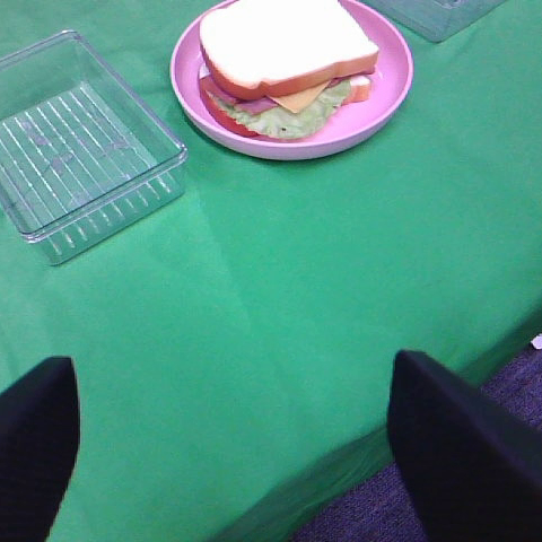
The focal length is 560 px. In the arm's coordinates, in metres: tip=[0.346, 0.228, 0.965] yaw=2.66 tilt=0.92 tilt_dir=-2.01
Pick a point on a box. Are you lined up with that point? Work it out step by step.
Box: pixel (77, 158)
Where the gripper would land if it went straight down: (244, 517)
Offset right in the picture ~ -0.140 m
Offset up in the picture ~ 0.278 m
Picture right, in the arm's axes = (cos(yaw), sin(yaw)) = (cos(2.66), sin(2.66)) = (-0.886, 0.463)
Picture up, in the arm's axes = (-sin(yaw), cos(yaw)) = (-0.463, -0.886)
Move = offset right * picture right + offset up * picture up = -0.140 * (-0.886, 0.463) + 0.278 * (-0.463, -0.886) = (-0.005, -0.311) m
Goal = tip + move = (0.346, 0.228) + (-0.005, -0.311) = (0.341, -0.083) m
Distance to move = sqrt((-0.005)**2 + (-0.311)**2) = 0.311 m
Lined up (within 0.02 m)? 0.311 >= 0.02, so no
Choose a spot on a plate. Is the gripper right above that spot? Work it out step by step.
Plate: pixel (355, 123)
Where the gripper would land if it went straight down: (244, 517)
Offset right in the picture ~ 0.099 m
Offset up in the picture ~ 0.307 m
Picture right, in the arm's axes = (cos(yaw), sin(yaw)) = (cos(2.66), sin(2.66)) = (-0.886, 0.463)
Picture up, in the arm's axes = (-sin(yaw), cos(yaw)) = (-0.463, -0.886)
Move = offset right * picture right + offset up * picture up = 0.099 * (-0.886, 0.463) + 0.307 * (-0.463, -0.886) = (-0.230, -0.226) m
Goal = tip + move = (0.346, 0.228) + (-0.230, -0.226) = (0.116, 0.002) m
Distance to move = sqrt((-0.230)**2 + (-0.226)**2) = 0.322 m
Lined up (within 0.02 m)? 0.322 >= 0.02, so no
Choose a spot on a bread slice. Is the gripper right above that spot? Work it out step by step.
Bread slice: pixel (264, 47)
Where the gripper would land if it went straight down: (244, 517)
Offset right in the picture ~ 0.021 m
Offset up in the picture ~ 0.350 m
Picture right, in the arm's axes = (cos(yaw), sin(yaw)) = (cos(2.66), sin(2.66)) = (-0.886, 0.463)
Picture up, in the arm's axes = (-sin(yaw), cos(yaw)) = (-0.463, -0.886)
Move = offset right * picture right + offset up * picture up = 0.021 * (-0.886, 0.463) + 0.350 * (-0.463, -0.886) = (-0.181, -0.300) m
Goal = tip + move = (0.346, 0.228) + (-0.181, -0.300) = (0.165, -0.072) m
Distance to move = sqrt((-0.181)**2 + (-0.300)**2) = 0.350 m
Lined up (within 0.02 m)? 0.350 >= 0.02, so no
